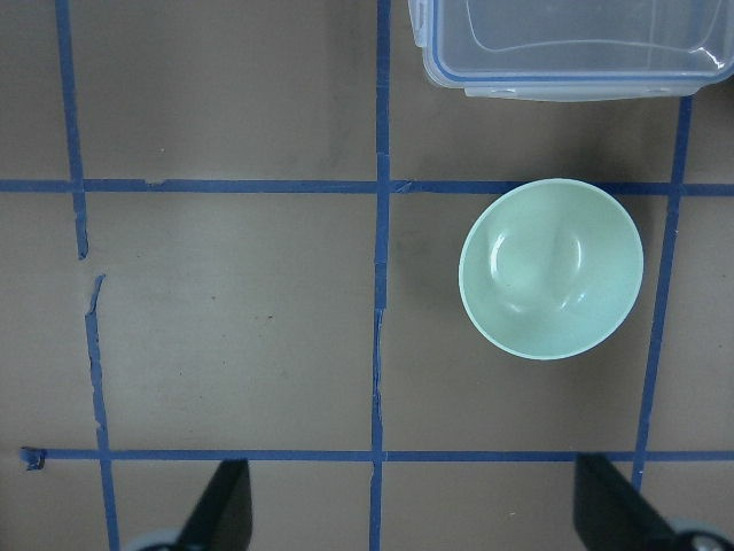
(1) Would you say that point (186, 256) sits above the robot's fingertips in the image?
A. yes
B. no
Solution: A. yes
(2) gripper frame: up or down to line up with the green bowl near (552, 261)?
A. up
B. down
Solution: A. up
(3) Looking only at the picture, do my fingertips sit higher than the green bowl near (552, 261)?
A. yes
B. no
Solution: B. no
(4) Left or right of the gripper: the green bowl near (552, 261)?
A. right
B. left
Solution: A. right
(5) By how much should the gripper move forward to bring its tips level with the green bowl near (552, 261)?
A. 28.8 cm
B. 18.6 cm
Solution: A. 28.8 cm
